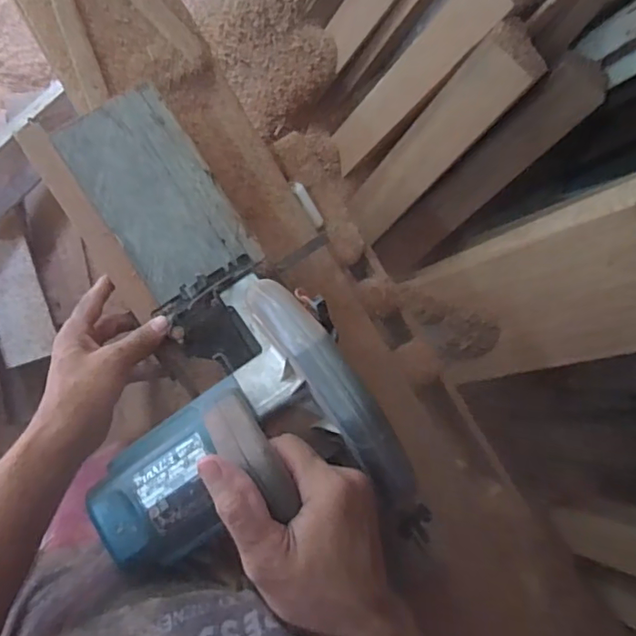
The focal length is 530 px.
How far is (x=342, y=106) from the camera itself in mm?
1101

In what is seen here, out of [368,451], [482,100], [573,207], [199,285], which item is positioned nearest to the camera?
[368,451]

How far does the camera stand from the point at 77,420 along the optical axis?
1.315ft

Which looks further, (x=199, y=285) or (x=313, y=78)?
(x=313, y=78)

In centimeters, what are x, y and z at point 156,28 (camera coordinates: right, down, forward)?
(-17.6, -31.4, 55.2)

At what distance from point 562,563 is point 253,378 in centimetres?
145.6

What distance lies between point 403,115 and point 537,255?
33.7 cm

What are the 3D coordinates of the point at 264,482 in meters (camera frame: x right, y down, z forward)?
(-0.033, 0.096, 0.318)

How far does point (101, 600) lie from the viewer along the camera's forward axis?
0.402 meters

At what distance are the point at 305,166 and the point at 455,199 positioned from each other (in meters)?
0.485

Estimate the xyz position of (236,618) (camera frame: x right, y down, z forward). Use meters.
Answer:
(-0.051, 0.181, 0.329)

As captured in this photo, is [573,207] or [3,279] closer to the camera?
[573,207]

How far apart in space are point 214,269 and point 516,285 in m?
0.639

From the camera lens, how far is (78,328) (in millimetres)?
445

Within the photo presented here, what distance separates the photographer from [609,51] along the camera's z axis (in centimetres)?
82.1

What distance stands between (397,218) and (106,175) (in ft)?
2.247

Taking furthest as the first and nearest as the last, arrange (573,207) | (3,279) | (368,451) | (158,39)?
(3,279), (573,207), (158,39), (368,451)

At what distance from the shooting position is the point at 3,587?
0.363 metres

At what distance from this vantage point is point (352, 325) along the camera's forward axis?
0.613m

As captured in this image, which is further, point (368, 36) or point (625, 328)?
point (368, 36)

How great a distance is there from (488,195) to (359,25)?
39.0cm

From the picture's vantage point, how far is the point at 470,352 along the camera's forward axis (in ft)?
3.447

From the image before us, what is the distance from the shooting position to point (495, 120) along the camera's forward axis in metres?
0.855
